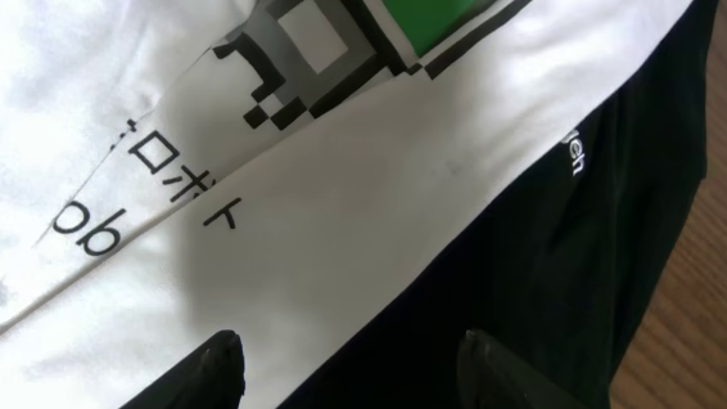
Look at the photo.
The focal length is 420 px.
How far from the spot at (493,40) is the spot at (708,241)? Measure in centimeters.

The estimated distance from the spot at (493,40) to the spot at (708,241) is 17.8 cm.

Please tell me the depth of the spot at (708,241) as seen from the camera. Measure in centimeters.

The camera sees the spot at (708,241) at a depth of 23.2 cm.

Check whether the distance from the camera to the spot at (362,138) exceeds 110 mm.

Yes.

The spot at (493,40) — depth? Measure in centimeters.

The z-distance from the camera to the spot at (493,40) is 16.2 cm.

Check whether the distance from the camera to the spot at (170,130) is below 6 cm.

No.

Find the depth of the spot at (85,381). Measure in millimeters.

The spot at (85,381) has a depth from the camera of 121 mm.

